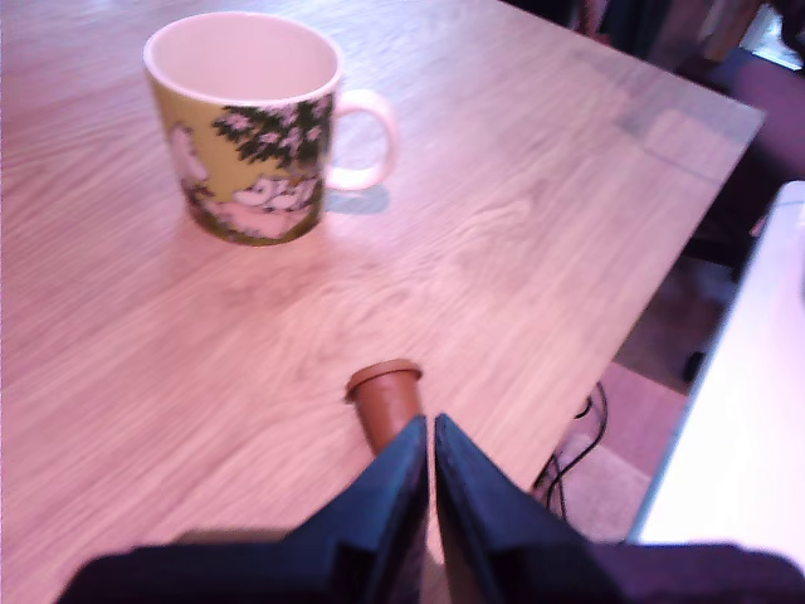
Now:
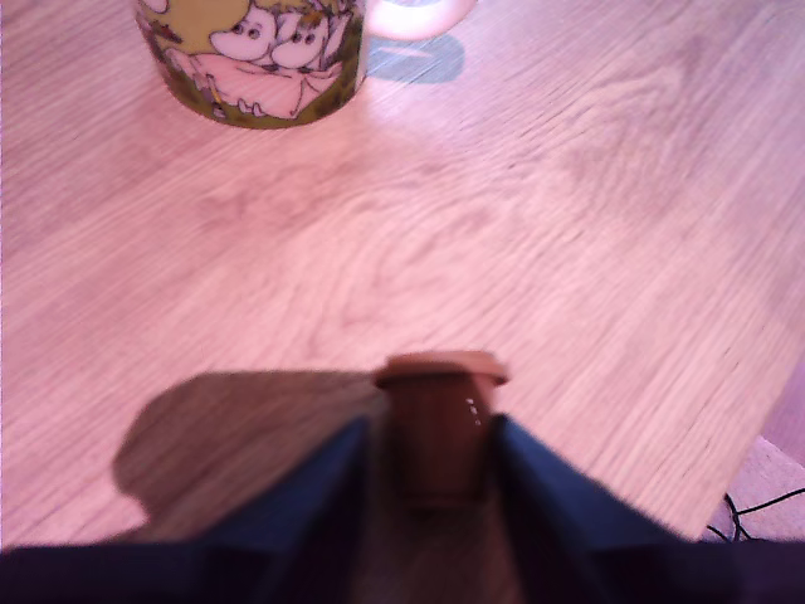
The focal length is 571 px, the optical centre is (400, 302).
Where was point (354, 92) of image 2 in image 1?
[318, 221]
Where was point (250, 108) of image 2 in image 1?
[253, 233]
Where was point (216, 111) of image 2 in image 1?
[230, 235]
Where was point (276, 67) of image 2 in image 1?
[271, 209]
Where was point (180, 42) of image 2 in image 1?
[212, 196]
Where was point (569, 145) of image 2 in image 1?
[458, 250]
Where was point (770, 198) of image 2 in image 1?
[586, 278]
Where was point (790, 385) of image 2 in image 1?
[597, 386]
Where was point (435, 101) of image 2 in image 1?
[371, 225]
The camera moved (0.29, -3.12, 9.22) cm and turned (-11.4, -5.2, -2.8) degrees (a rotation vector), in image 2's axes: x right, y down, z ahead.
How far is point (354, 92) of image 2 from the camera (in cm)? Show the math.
In image 1: (318, 221)
Lens distortion: small
Without the rotation = (318, 221) rotated by (11.4, 5.2, 2.8) degrees = (375, 98)
Shift in x = 375 - 354 = 21 px
Pixels from centre = 375 - 400 = -25 px
Depth = (focal length * move right - pixels from centre * move ahead) / shift = (571 * 0.29 - (-25) * 9.22) / 21 = (165.59 - (-230.5)) / 21 = 396.09 / 21 = 18.9 cm
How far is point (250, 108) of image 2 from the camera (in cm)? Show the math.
In image 1: (253, 233)
Lens distortion: small
Without the rotation = (253, 233) rotated by (11.4, 5.2, 2.8) degrees = (308, 110)
Shift in x = 308 - 250 = 58 px
Pixels from centre = 308 - 400 = -92 px
Depth = (focal length * move right - pixels from centre * move ahead) / shift = (571 * 0.29 - (-92) * 9.22) / 58 = (165.59 - (-848.24)) / 58 = 1013.83 / 58 = 17.5 cm
